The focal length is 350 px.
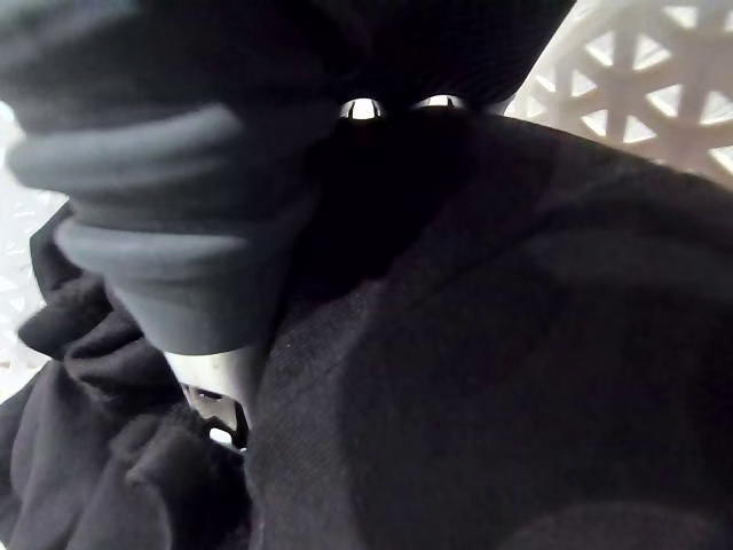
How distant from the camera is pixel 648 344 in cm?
5.9

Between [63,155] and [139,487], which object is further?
[139,487]

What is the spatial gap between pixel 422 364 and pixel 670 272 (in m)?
0.05

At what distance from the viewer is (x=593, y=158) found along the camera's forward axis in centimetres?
7.2

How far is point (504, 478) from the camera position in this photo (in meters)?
0.05

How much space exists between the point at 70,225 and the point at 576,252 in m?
0.09

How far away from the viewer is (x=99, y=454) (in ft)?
0.33

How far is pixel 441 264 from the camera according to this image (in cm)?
7.0

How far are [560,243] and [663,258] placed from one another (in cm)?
1.8

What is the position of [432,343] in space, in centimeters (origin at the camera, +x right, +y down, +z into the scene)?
(1.4, 1.0, 6.5)

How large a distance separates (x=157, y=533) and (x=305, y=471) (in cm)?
5.3

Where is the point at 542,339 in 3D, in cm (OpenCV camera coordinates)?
(3.3, 0.9, 6.2)

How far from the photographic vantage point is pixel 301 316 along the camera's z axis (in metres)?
0.07

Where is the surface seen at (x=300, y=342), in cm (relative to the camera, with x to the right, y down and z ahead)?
(-1.2, 1.1, 7.1)

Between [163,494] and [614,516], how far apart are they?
0.09 meters

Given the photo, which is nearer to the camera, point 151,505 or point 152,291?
point 152,291

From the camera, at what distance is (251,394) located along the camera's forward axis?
3.11 inches

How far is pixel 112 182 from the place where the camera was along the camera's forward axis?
0.05m

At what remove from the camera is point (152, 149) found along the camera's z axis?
0.05 meters

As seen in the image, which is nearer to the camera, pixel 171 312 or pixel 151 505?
pixel 171 312

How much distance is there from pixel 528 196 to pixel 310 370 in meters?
0.06
